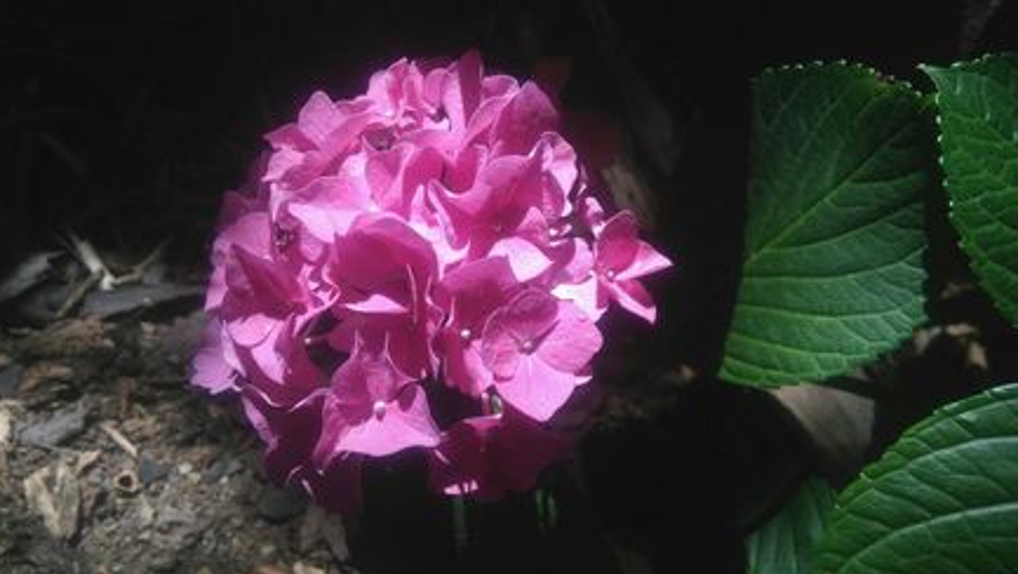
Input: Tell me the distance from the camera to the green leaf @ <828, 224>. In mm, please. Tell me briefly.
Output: Approximately 497 mm.
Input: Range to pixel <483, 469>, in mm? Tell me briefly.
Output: Somewhere near 460 mm.
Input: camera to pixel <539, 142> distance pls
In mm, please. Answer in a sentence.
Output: I'd estimate 458 mm.
